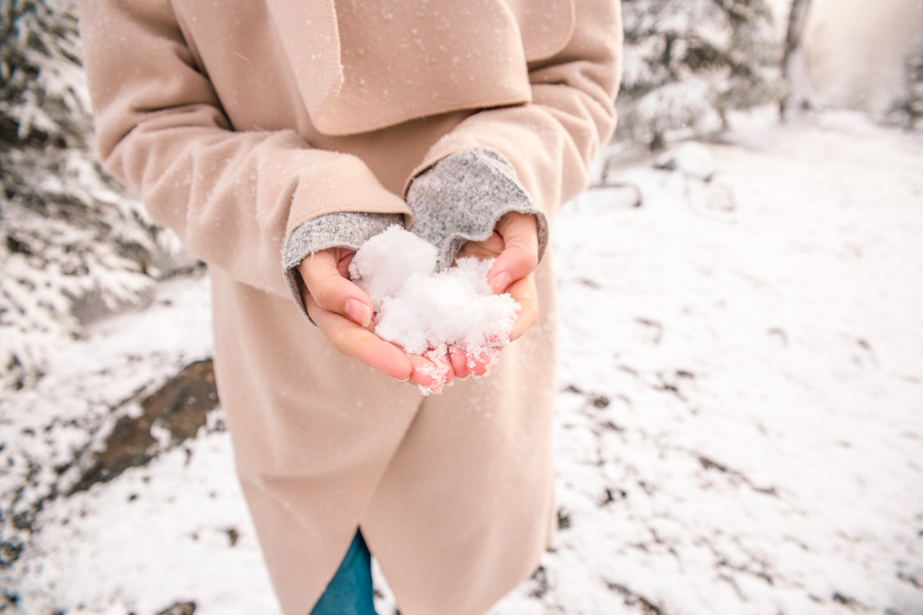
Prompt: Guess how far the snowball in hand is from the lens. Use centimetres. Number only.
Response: 35.2

